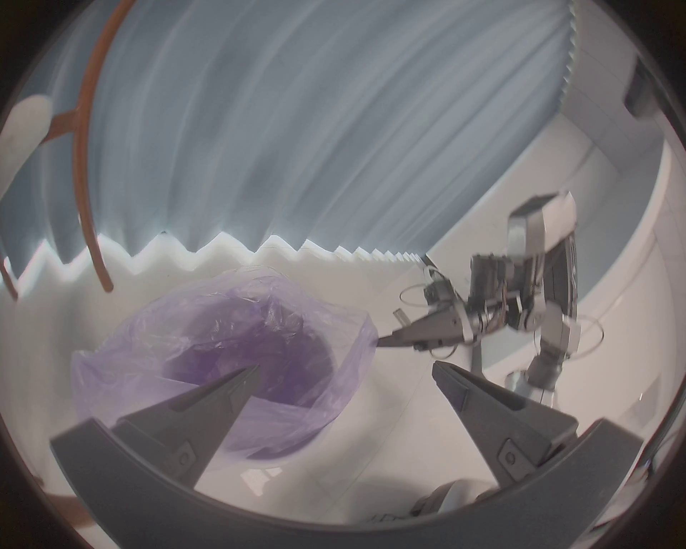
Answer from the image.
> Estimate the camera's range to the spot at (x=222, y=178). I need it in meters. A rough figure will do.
The depth is 0.38 meters.
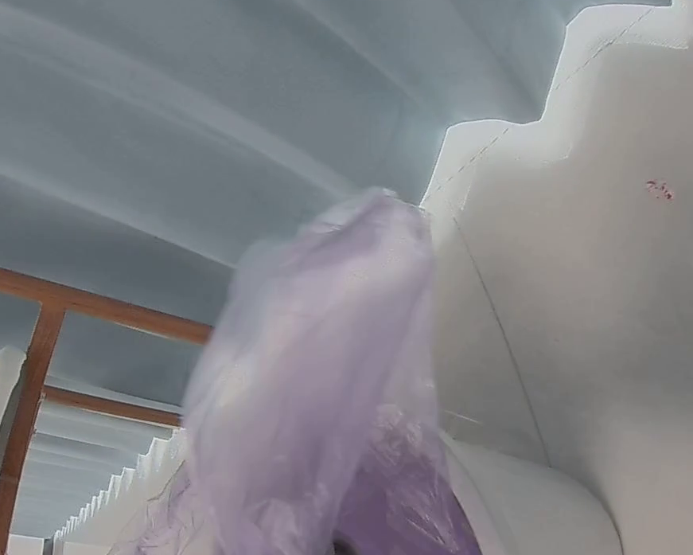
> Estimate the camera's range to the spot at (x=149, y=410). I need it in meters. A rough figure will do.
The depth is 0.75 meters.
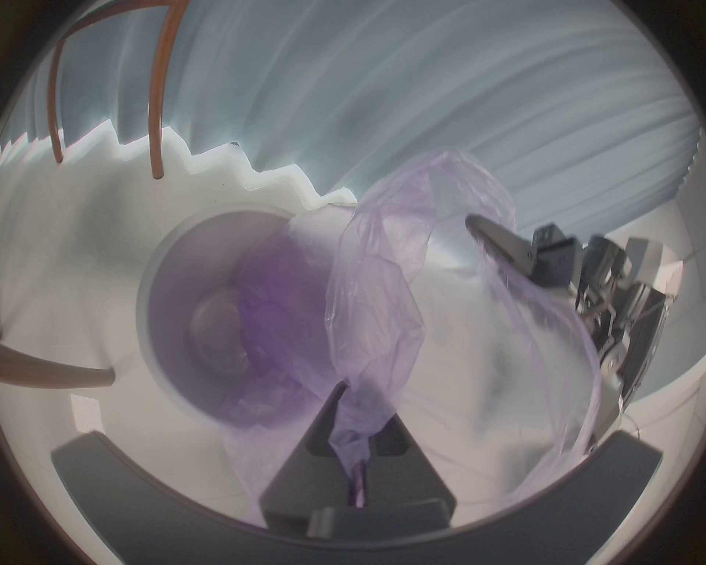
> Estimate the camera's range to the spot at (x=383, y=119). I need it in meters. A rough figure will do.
The depth is 0.36 meters.
